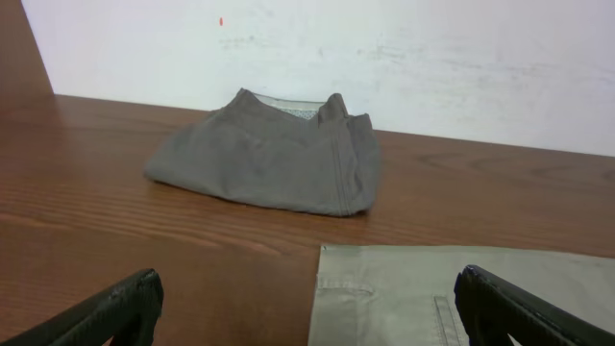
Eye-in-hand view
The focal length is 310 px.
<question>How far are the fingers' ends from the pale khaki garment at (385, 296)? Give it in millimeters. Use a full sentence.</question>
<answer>From the end effector fingertips to the pale khaki garment at (385, 296) it is 222 millimeters.</answer>
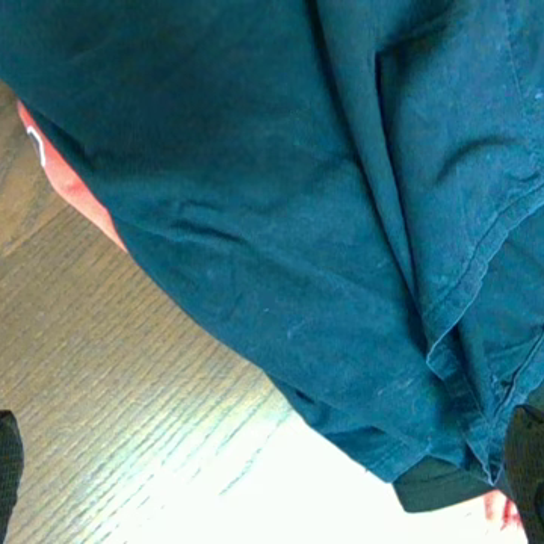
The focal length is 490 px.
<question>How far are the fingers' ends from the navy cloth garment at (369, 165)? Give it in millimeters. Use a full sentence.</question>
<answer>From the end effector fingertips to the navy cloth garment at (369, 165) it is 152 millimeters.</answer>
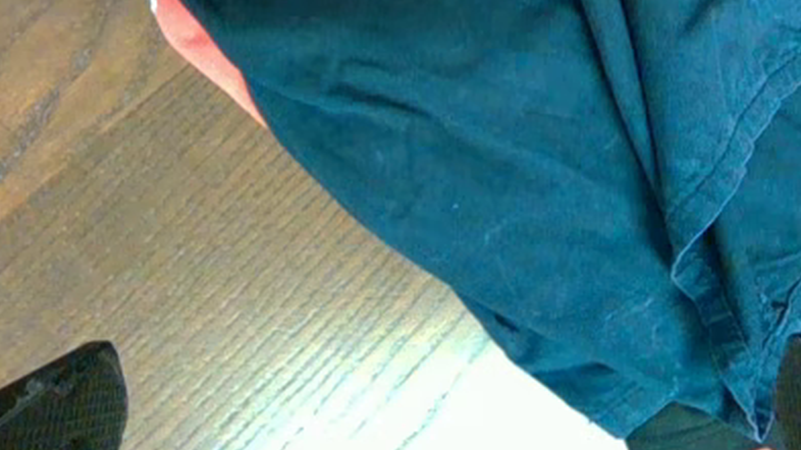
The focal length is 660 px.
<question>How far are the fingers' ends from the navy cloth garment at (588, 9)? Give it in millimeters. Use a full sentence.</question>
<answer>From the end effector fingertips to the navy cloth garment at (588, 9) it is 153 millimeters.</answer>
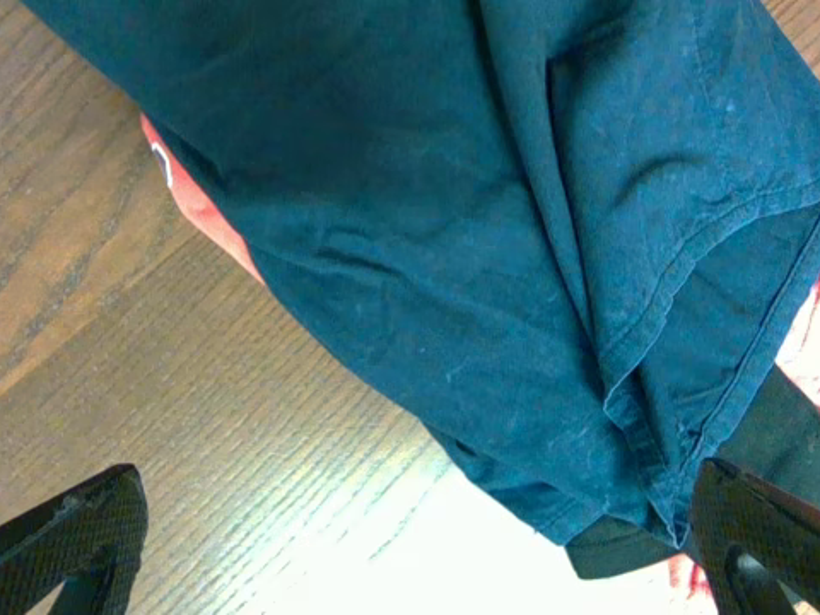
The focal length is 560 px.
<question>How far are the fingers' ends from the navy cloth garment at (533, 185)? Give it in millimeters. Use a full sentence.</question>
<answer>From the end effector fingertips to the navy cloth garment at (533, 185) it is 153 millimeters.</answer>
